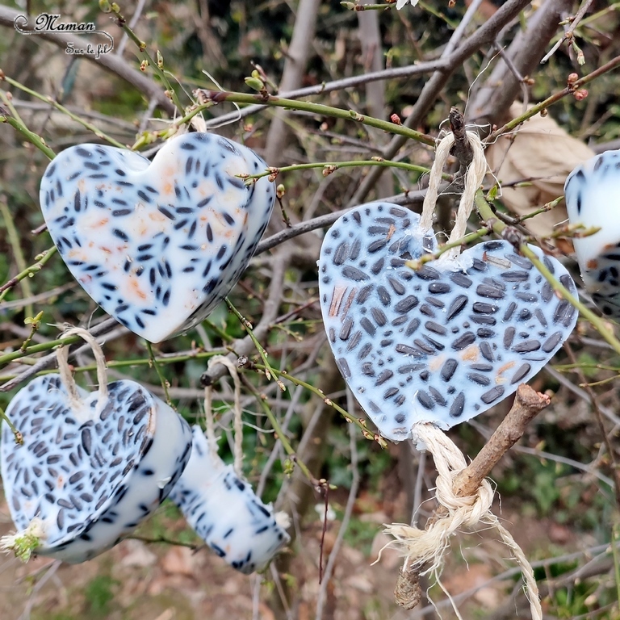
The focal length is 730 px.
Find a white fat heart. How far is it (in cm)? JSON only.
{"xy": [433, 319], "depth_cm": 27.3}
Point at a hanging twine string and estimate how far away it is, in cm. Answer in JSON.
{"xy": [468, 190], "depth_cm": 25.7}
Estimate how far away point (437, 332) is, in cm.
27.2
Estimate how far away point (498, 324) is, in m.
0.27
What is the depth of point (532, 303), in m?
0.27
